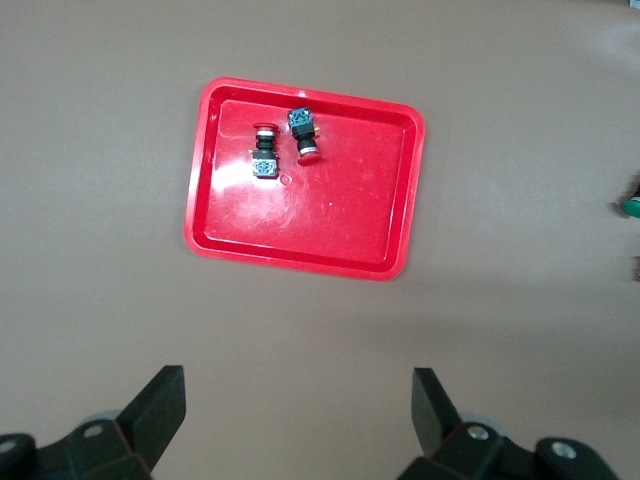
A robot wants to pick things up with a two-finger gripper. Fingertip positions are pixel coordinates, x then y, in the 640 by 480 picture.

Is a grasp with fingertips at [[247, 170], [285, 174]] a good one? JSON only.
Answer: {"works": true}

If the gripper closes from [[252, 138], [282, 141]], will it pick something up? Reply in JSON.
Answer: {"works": true}

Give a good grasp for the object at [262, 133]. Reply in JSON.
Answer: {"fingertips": [[248, 151], [283, 152]]}

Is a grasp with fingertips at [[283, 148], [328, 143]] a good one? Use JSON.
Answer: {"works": true}

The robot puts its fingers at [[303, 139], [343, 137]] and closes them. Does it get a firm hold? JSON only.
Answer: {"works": false, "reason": "finger_hits_object"}

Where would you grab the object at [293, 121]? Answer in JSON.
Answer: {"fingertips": [[287, 141], [324, 133]]}

